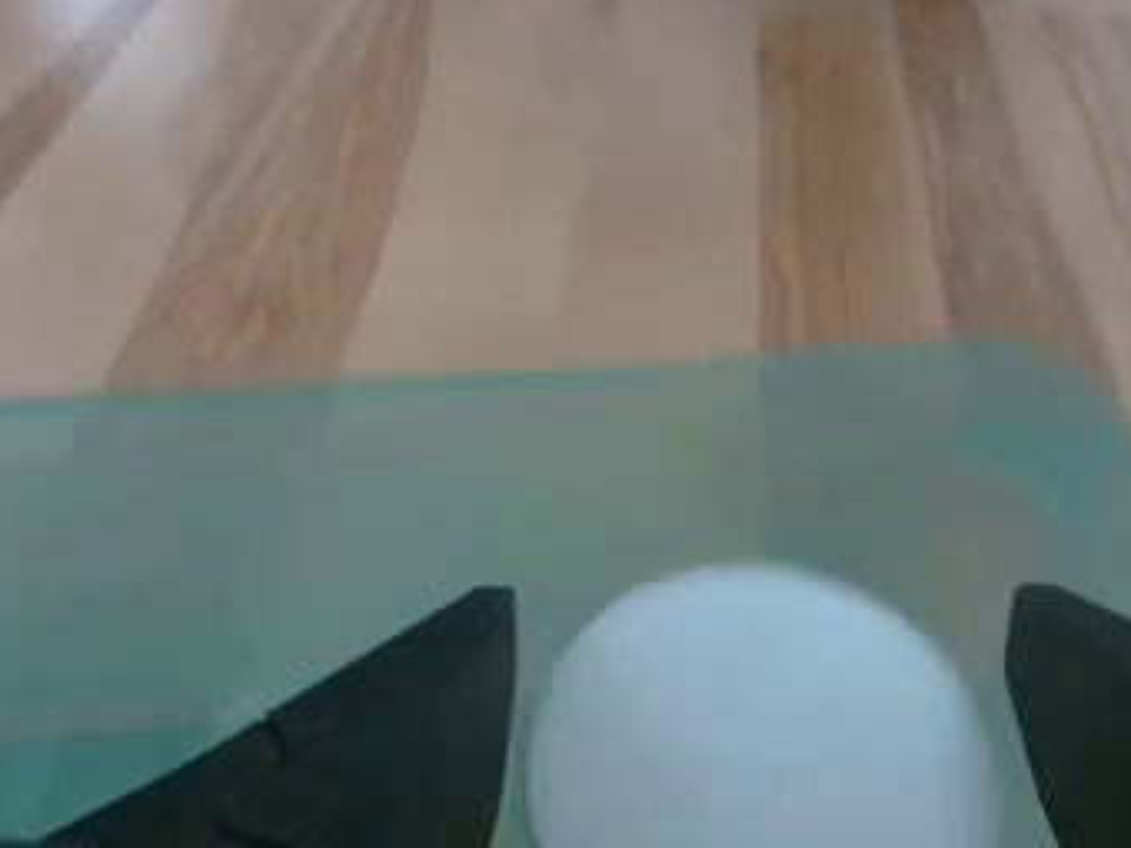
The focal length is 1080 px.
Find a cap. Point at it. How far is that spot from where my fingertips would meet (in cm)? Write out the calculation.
Where the fingertips would meet: pixel (770, 626), depth ≈ 10.9 cm
Cap: pixel (753, 743), depth ≈ 9.4 cm
Ahead = object depth − fingertip depth = 9.4 − 10.9 = -1.5 cm
Right of the fingertips ≈ -0.3 cm
Down from the fingertips ≈ 0.8 cm
Distance = √(ahead² + right² + down²) = √((-1.5)² + (-0.3)² + 0.8²) = 1.7 cm
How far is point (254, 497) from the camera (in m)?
0.20
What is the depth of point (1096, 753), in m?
0.09
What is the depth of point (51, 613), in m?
0.18
